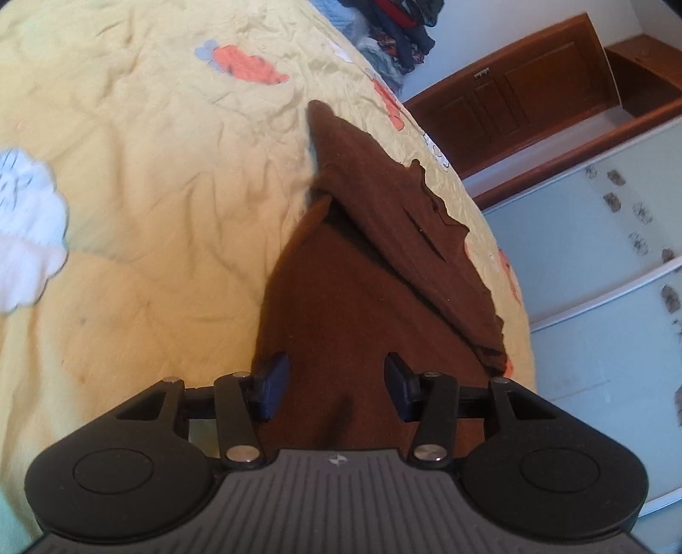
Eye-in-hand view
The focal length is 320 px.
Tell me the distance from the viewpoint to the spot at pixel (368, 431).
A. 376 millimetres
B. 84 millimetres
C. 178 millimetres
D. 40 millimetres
C. 178 millimetres
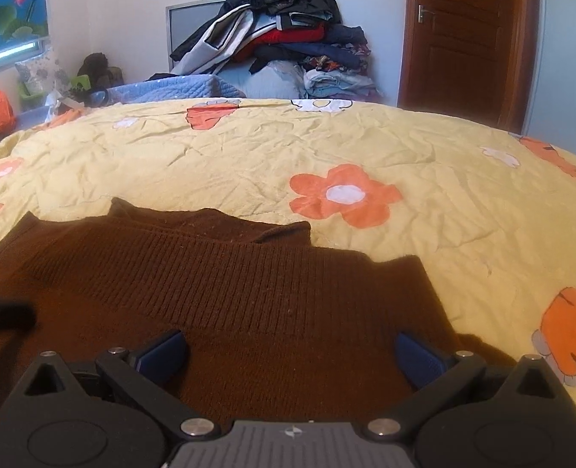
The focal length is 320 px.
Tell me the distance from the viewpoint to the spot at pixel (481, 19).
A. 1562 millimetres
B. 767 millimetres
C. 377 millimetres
A. 1562 millimetres
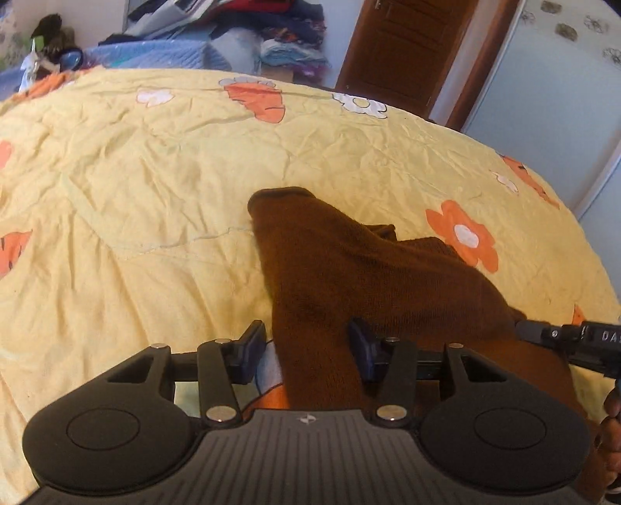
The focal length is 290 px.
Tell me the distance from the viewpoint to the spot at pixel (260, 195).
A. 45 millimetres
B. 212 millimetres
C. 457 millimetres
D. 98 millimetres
B. 212 millimetres
